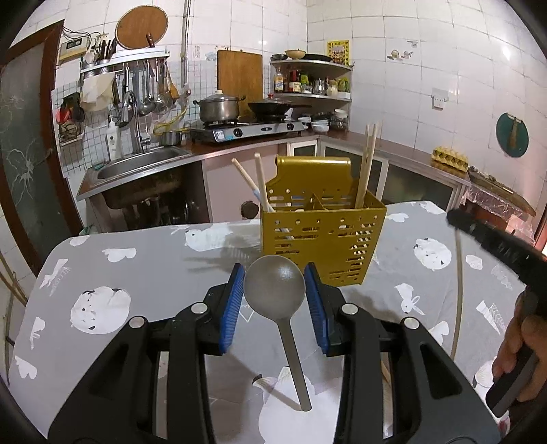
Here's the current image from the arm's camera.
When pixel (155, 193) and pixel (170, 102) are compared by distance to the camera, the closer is pixel (155, 193).
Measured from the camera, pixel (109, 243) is 33.4 cm away.
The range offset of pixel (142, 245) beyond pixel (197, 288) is 7.1 cm.
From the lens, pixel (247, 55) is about 132.7 cm away.
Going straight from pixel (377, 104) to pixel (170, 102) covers 164.0 cm.
